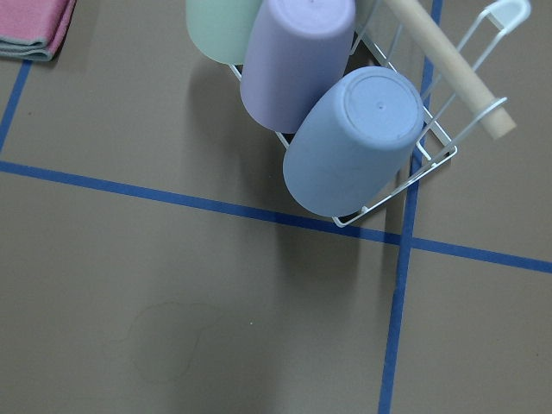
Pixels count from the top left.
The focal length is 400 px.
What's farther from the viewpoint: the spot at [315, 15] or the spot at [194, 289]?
spot at [194, 289]
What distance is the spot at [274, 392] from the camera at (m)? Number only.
0.343
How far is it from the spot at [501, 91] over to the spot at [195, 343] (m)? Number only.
0.381
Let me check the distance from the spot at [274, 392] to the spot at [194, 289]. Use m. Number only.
0.113
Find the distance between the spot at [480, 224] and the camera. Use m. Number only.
0.370
